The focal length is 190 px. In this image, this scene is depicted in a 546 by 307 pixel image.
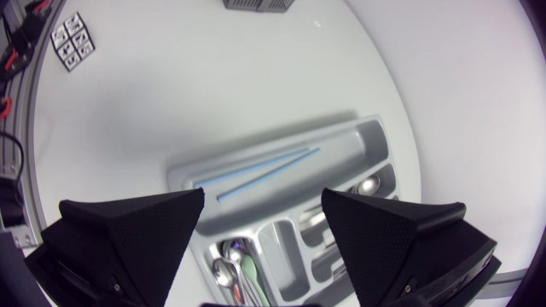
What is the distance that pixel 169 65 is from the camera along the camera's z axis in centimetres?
24.1

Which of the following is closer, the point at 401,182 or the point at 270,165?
the point at 270,165

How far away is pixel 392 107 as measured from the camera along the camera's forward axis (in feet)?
1.510

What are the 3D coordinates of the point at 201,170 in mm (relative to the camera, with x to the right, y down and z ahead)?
(-69, 30, 202)

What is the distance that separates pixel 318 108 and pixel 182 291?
0.356m

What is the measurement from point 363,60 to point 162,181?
1.766 feet

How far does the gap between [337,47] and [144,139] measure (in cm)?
45.0

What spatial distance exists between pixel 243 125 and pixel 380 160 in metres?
0.243

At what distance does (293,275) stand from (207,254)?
13.1 cm

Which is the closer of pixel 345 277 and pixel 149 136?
pixel 149 136

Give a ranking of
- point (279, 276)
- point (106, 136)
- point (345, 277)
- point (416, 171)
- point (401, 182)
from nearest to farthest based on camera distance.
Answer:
point (106, 136) < point (279, 276) < point (345, 277) < point (401, 182) < point (416, 171)

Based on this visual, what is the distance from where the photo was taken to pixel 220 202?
229 mm

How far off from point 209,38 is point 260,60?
3.71 inches

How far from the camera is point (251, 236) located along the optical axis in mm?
196

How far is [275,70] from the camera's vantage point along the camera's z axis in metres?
0.313

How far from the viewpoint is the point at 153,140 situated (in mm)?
213

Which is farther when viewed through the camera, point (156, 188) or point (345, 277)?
point (345, 277)

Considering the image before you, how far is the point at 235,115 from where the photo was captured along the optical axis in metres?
0.265

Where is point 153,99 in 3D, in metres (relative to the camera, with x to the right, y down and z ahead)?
(-0.148, -0.059, 0.223)

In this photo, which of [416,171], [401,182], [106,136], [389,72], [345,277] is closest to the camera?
[106,136]

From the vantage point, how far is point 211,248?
0.207 metres

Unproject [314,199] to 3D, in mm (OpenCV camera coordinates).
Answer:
(61, 70, 228)

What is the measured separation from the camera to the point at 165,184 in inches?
8.20
